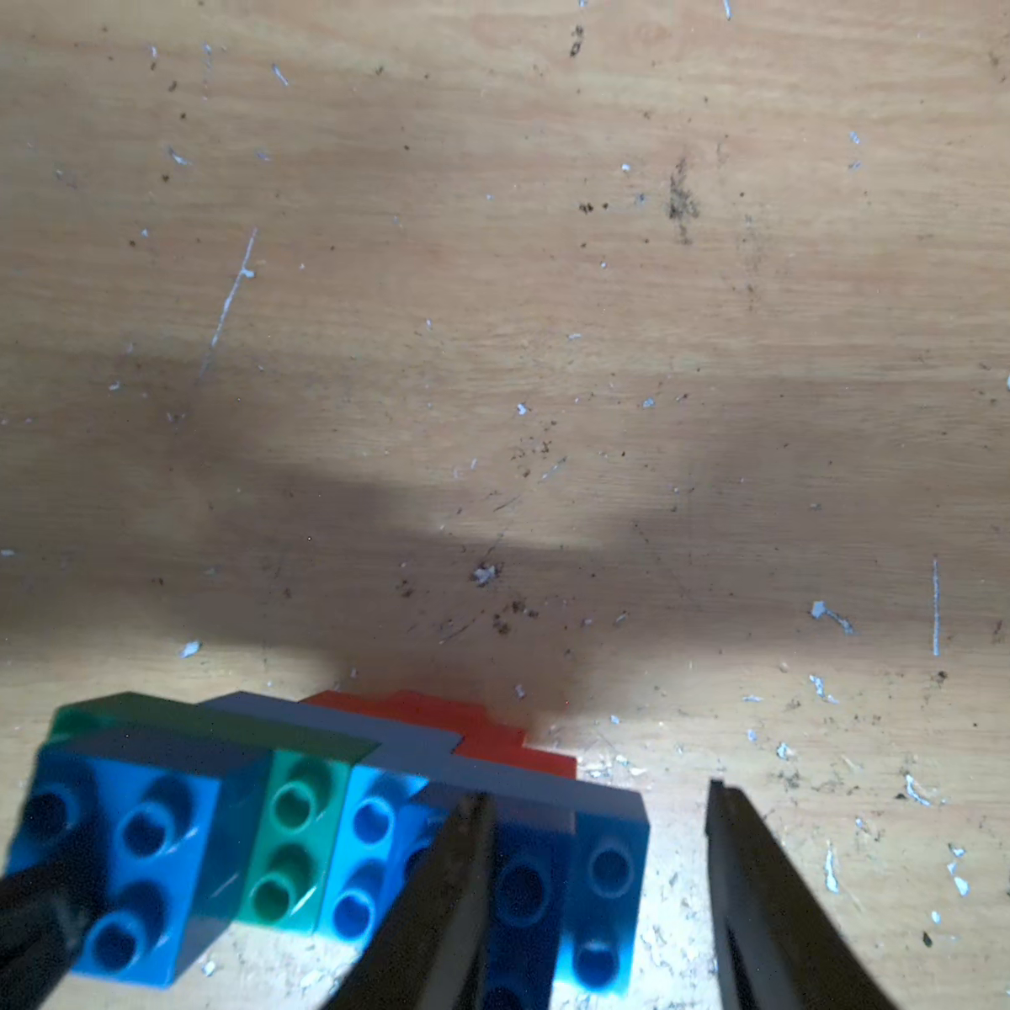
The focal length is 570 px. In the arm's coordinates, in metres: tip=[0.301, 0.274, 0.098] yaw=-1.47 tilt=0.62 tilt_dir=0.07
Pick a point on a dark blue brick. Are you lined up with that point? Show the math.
Dark blue brick: at (529, 884)
Spot straight below the gripper: (580, 714)
Offset right in the picture ≈ -0.010 m
Offset up in the picture ≈ -0.009 m
Picture right, in the arm's axes = (cos(yaw), sin(yaw)) = (cos(-1.47), sin(-1.47)) = (0.101, -0.995)
Picture up, in the arm's axes = (-sin(yaw), cos(yaw)) = (0.995, 0.101)
Move = offset right * picture right + offset up * picture up = -0.010 * (0.101, -0.995) + (-0.009) * (0.995, 0.101) = (-0.010, 0.009) m
New position = tip + move = (0.301, 0.274) + (-0.010, 0.009) = (0.291, 0.283) m
Length of the move = sqrt((-0.010)^2 + 0.009^2) = 0.013 m
Lined up (within 0.02 m)? 0.013 < 0.02, so yes
